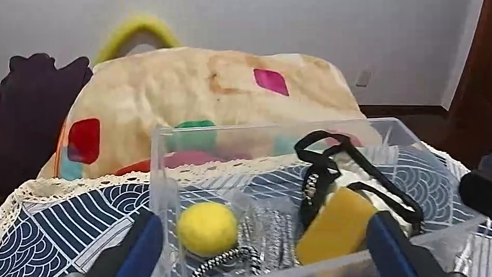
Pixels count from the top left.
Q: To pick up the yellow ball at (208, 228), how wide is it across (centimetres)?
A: Approximately 4.8 centimetres
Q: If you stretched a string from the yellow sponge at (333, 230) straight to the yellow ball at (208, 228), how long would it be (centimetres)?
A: Approximately 9.1 centimetres
